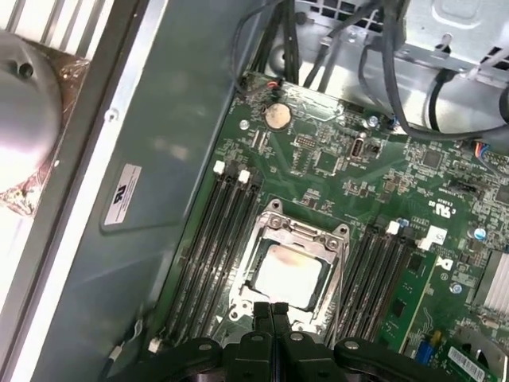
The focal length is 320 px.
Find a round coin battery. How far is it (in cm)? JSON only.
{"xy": [277, 116], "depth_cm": 24.7}
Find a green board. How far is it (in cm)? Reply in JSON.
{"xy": [335, 172], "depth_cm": 24.7}
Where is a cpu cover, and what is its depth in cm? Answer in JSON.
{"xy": [301, 233], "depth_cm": 24.3}
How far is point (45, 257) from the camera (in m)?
0.11
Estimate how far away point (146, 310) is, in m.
0.25
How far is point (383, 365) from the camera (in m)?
0.10
